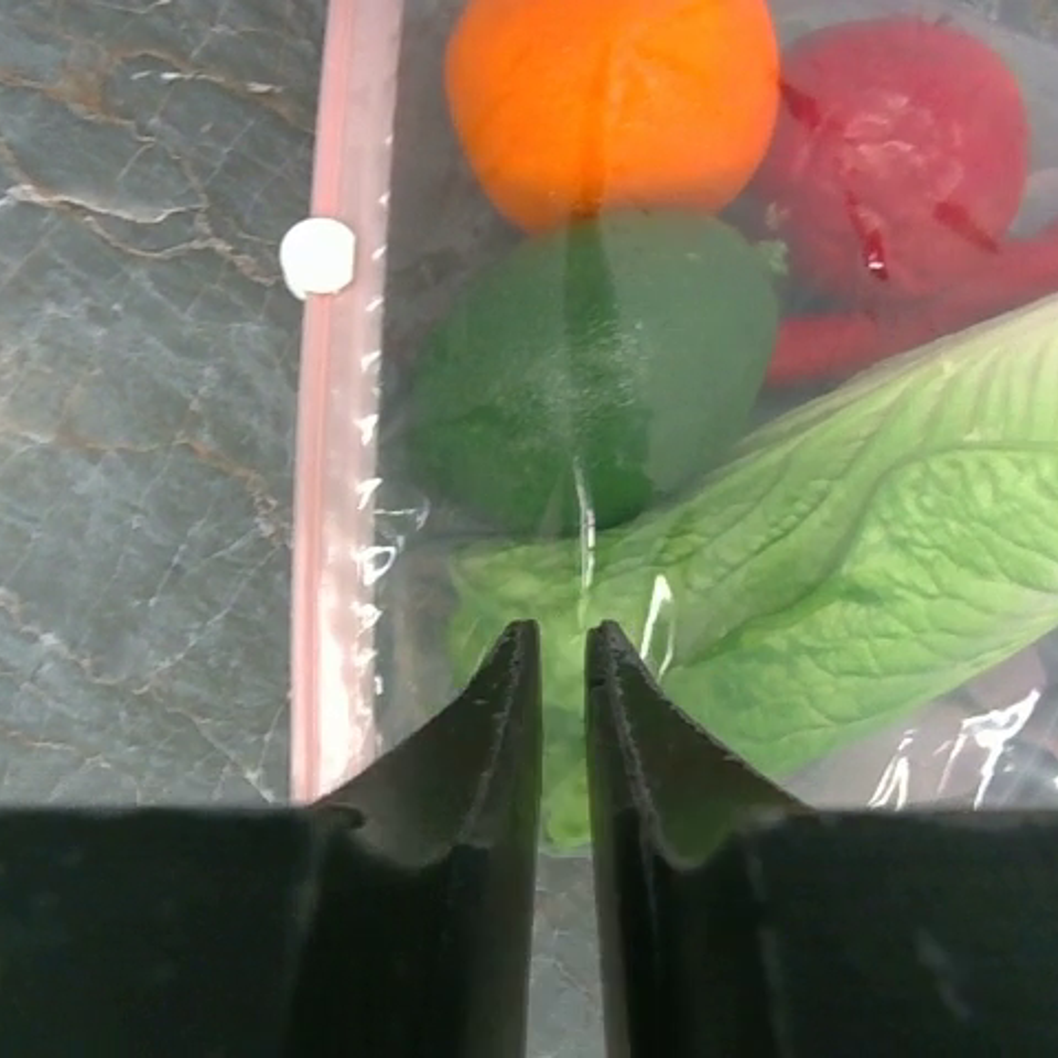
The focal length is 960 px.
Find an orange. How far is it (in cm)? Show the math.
Location: (613, 93)
Opposite edges: (452, 115), (774, 115)
Span in pixels = 774 - 452 = 322 px
Actual span ≈ 7.2 cm
Depth = focal length · actual span / span in pixels = 960 · 7.2 / 322 = 21.5 cm
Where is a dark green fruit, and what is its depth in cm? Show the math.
Location: (600, 342)
Opposite edges: (514, 249), (676, 491)
Span in pixels = √((676 - 514)² + (491 - 249)²) = 291 px
Actual span ≈ 6.3 cm
Depth = focal length · actual span / span in pixels = 960 · 6.3 / 291 = 20.8 cm
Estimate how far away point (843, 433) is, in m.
0.206
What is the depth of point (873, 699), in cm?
20.0
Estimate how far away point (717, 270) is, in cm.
20.6
